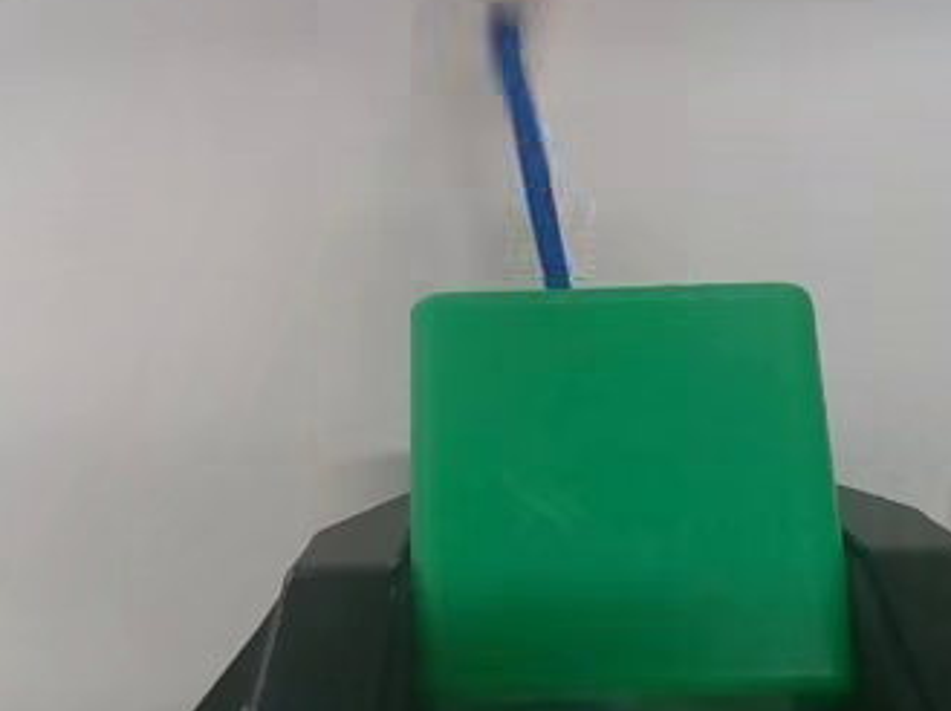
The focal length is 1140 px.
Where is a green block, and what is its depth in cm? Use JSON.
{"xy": [628, 541], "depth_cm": 7.5}
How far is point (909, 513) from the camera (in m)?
0.082
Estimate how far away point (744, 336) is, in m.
0.078
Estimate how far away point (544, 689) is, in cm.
7.3
